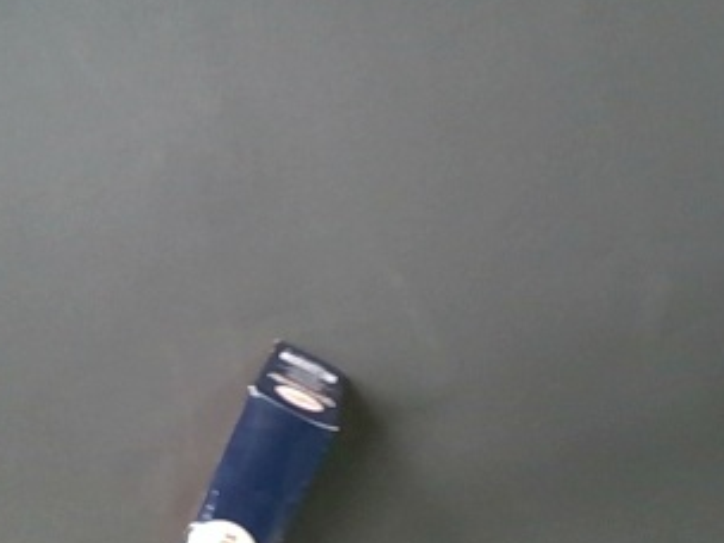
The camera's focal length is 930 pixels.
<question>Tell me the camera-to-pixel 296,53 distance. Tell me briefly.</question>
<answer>It's roughly 20.5 in from the lens.</answer>
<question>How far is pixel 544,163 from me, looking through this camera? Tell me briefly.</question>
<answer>It's 20.6 in away.</answer>
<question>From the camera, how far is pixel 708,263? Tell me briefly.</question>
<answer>20.6 in, roughly.</answer>
